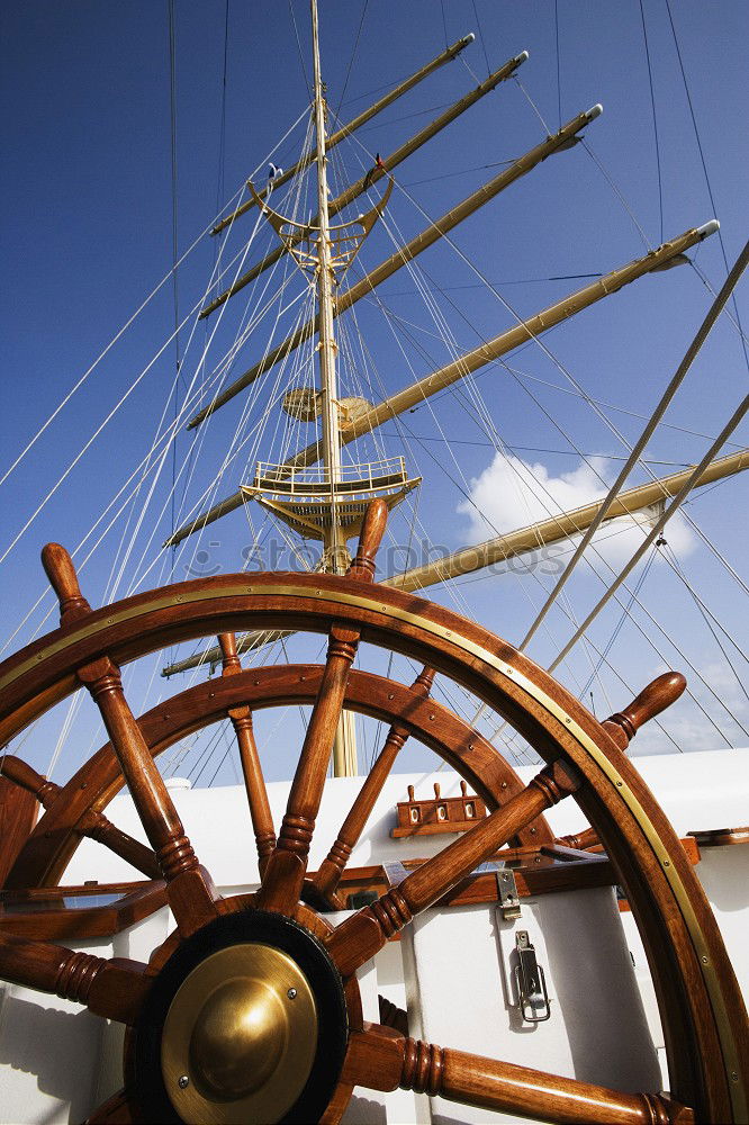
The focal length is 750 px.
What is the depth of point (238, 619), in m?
1.17
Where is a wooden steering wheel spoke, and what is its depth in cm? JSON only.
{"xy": [318, 743], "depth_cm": 108.9}
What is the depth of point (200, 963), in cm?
89.8
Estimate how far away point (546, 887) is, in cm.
110.2
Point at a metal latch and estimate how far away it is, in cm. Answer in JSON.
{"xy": [530, 982], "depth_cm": 106.2}
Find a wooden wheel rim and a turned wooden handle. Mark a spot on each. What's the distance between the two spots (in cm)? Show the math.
Wooden wheel rim: at (259, 696), depth ~ 190.9 cm
Turned wooden handle: at (644, 707), depth ~ 114.2 cm
Offset in the image plane ~ 71.3 cm
Depth offset = 190.9 - 114.2 = 76.7 cm
Straight-line distance = sqrt(offset in the image plane**2 + depth offset**2) = sqrt(71.3**2 + 76.7**2) = 104.7 cm
